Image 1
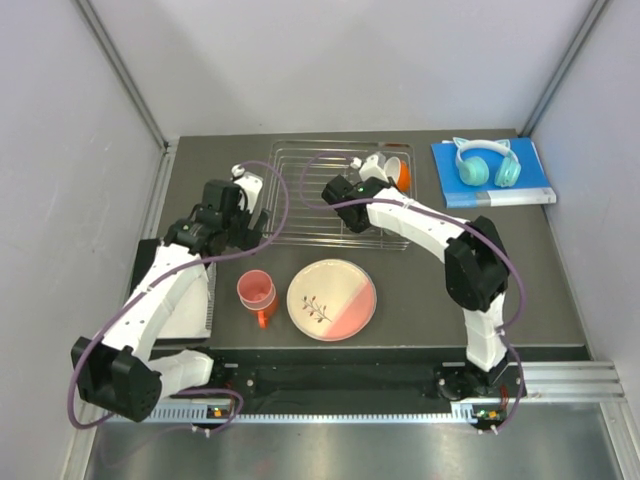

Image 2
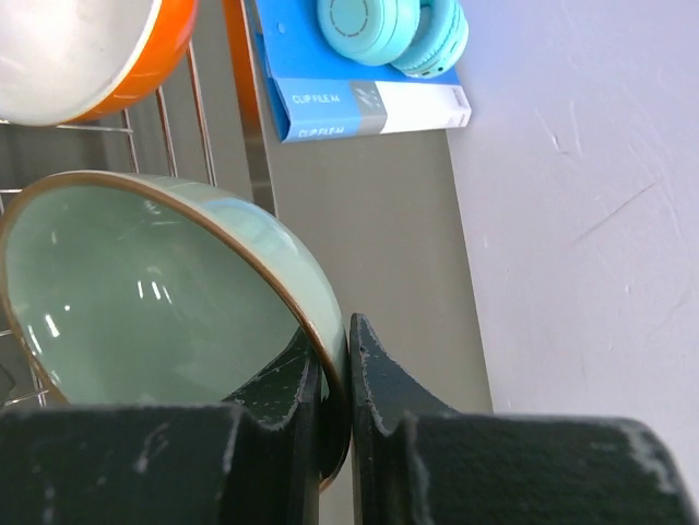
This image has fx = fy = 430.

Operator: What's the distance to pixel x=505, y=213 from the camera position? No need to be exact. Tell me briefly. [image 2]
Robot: From where the picture was taken, pixel x=505, y=213 is about 55 centimeters away.
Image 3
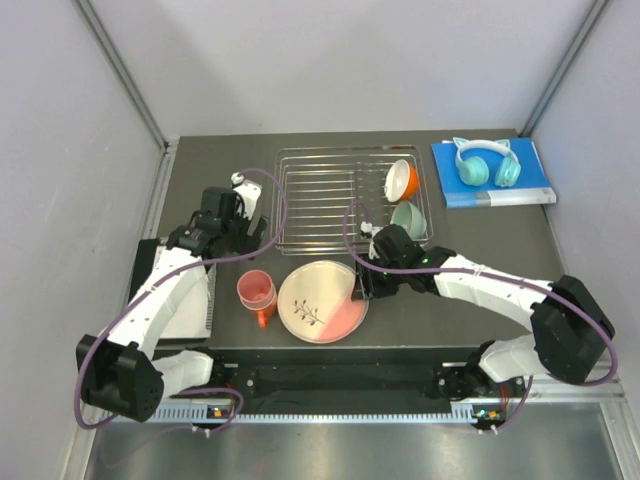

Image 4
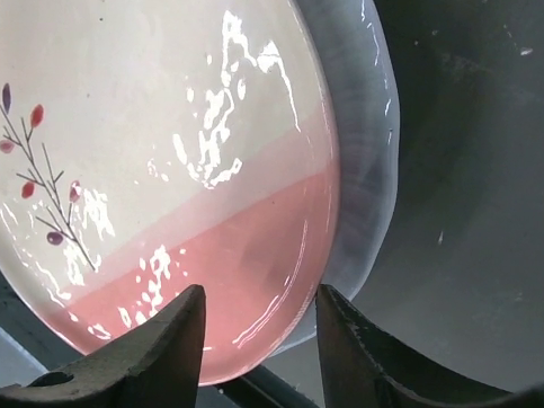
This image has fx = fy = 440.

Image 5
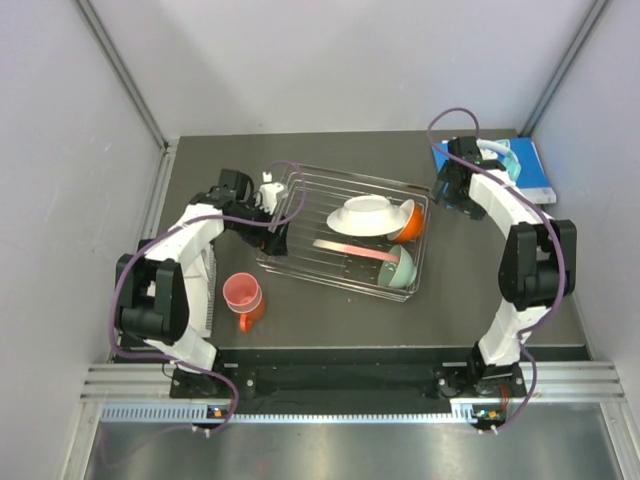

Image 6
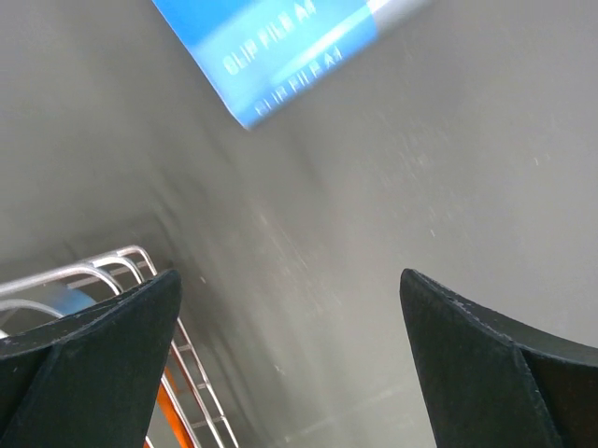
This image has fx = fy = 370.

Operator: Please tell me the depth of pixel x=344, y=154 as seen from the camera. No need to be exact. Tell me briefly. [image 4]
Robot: The estimated depth of pixel x=344, y=154 from the camera is 14 centimeters.
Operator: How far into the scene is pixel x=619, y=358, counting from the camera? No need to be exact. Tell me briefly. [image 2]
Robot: Measured from the camera, pixel x=619, y=358 is 50 centimeters away.
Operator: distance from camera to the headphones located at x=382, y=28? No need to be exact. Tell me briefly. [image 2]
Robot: The headphones located at x=382, y=28 is at a depth of 33 centimeters.
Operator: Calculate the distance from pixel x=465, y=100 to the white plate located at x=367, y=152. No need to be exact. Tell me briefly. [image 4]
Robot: The Euclidean distance from pixel x=465, y=100 to the white plate located at x=367, y=152 measures 5 centimeters.
